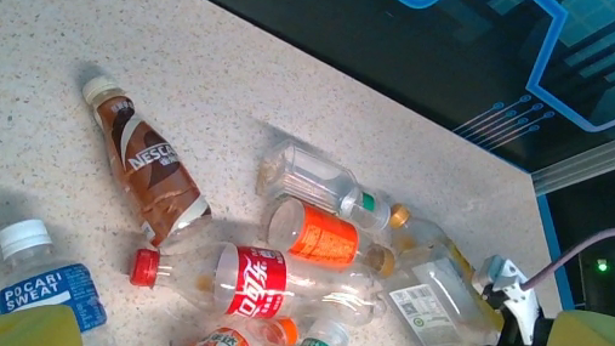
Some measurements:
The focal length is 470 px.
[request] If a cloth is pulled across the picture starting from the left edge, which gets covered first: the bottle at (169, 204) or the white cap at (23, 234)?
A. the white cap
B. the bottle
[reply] A.
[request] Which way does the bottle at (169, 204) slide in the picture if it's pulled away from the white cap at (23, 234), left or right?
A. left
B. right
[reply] B.
